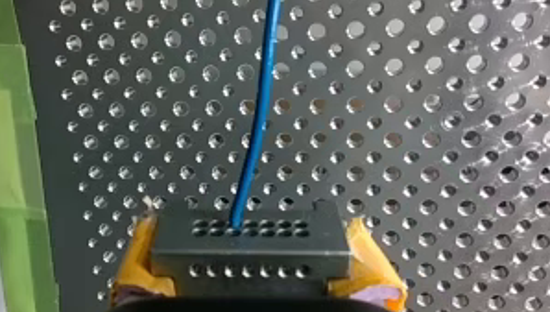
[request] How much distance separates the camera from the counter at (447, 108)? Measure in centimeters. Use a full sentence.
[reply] The counter at (447, 108) appears at a camera distance of 30.1 centimeters.
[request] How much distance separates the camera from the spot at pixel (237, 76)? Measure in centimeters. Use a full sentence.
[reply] The spot at pixel (237, 76) appears at a camera distance of 31.1 centimeters.
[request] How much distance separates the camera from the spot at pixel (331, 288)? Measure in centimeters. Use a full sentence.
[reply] The spot at pixel (331, 288) appears at a camera distance of 11.6 centimeters.
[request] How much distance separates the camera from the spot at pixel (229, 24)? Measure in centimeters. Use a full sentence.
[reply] The spot at pixel (229, 24) appears at a camera distance of 30.2 centimeters.
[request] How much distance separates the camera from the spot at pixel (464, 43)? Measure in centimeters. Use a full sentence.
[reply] The spot at pixel (464, 43) appears at a camera distance of 29.1 centimeters.
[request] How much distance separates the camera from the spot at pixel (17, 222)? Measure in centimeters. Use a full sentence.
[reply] The spot at pixel (17, 222) appears at a camera distance of 36.4 centimeters.
